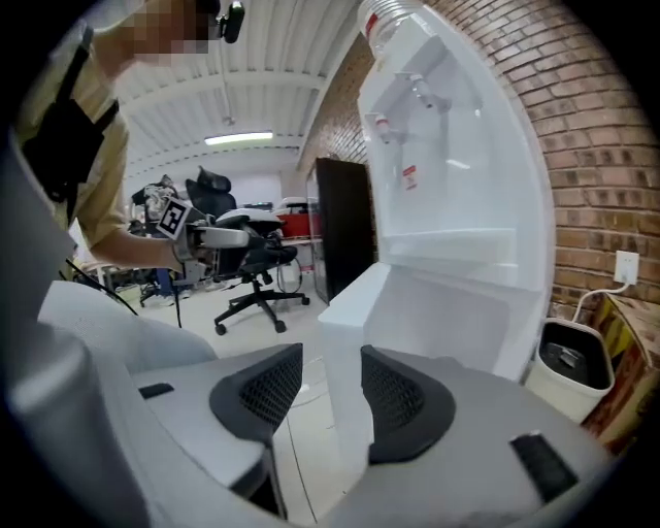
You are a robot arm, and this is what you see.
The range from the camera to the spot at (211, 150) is 2.407 metres.
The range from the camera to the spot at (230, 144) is 2.478 metres.
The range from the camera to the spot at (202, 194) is 0.915 metres.
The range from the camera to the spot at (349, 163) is 1.029 metres.
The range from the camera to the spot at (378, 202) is 0.317 metres.
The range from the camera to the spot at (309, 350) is 0.670 metres.
